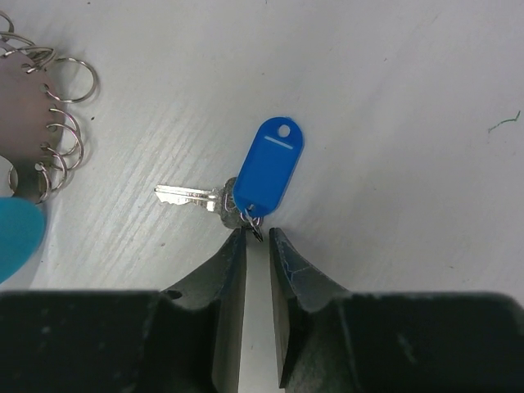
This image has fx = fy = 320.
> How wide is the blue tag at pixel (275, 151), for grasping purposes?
~2.3 centimeters
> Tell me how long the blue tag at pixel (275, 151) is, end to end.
~4.8 centimeters
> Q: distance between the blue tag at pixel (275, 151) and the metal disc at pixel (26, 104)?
~11.2 centimeters
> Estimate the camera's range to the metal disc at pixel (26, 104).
~13.9 centimeters
